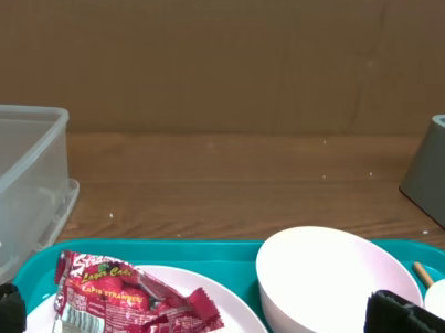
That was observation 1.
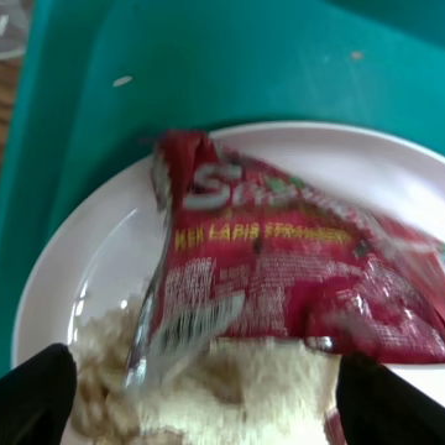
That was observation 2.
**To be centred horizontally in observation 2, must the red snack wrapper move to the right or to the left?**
left

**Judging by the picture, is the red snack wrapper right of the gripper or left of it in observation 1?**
left

